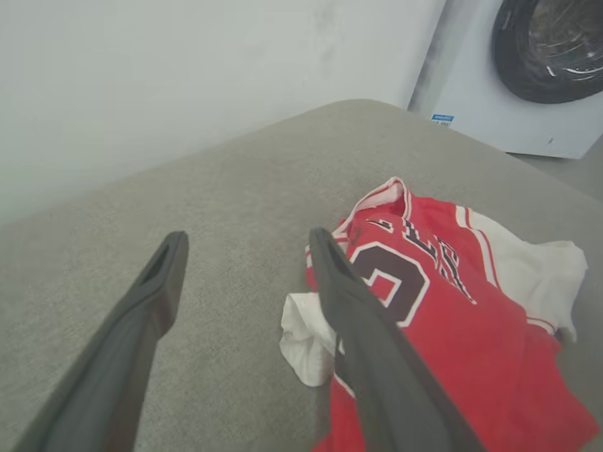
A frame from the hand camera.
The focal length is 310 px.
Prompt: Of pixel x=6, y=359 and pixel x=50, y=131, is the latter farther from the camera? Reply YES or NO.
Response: YES

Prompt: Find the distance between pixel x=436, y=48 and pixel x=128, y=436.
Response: 48.5 in

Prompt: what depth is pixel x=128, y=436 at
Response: 2.3 in

